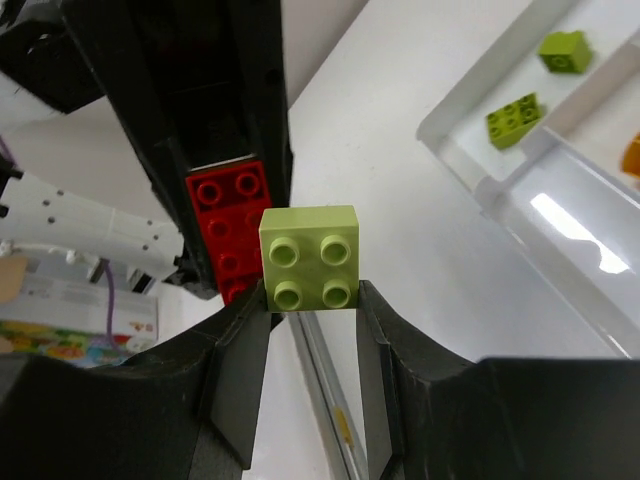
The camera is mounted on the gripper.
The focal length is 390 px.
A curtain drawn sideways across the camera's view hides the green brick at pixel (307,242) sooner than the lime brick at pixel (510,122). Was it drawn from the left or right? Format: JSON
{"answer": "left"}

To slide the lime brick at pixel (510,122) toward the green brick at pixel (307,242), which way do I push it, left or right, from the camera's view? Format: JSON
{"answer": "left"}

